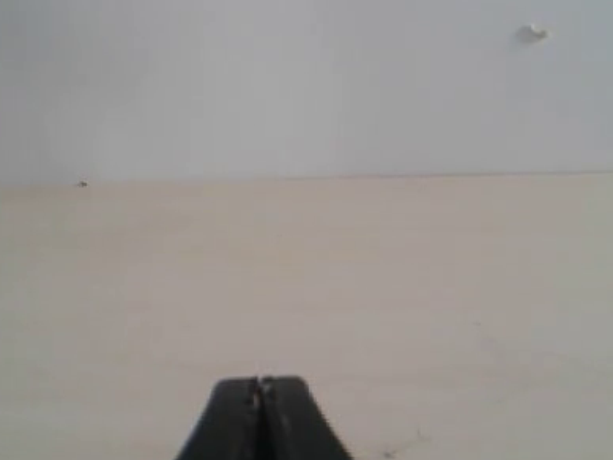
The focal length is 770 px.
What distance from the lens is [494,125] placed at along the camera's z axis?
2.171 ft

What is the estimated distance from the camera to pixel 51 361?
464 mm

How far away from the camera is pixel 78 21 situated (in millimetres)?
620

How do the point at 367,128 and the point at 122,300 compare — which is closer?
the point at 122,300

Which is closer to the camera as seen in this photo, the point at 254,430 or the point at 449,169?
the point at 254,430

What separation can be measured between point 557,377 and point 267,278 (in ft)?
0.658

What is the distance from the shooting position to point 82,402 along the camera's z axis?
43.1 centimetres

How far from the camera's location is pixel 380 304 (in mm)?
515

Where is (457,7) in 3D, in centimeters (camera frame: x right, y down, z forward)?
(11.6, -17.2, 61.0)

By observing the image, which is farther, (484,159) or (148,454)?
(484,159)

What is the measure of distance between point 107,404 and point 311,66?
1.088 feet

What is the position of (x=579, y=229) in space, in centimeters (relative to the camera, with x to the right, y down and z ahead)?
(20.4, -0.1, 60.2)

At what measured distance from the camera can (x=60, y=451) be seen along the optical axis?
0.397 meters

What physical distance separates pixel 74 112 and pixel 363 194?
25.9cm

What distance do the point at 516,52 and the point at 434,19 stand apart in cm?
7.1

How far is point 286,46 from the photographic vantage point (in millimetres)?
628

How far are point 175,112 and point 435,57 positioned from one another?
0.724 feet

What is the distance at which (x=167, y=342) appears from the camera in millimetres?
479

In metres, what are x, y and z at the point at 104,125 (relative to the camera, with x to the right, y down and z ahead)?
(-0.176, -0.092, 0.668)

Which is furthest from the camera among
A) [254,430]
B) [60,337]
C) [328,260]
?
[328,260]

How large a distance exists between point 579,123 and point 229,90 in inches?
11.41

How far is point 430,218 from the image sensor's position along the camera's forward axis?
24.50 inches

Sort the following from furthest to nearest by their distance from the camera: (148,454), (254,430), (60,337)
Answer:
1. (60,337)
2. (148,454)
3. (254,430)
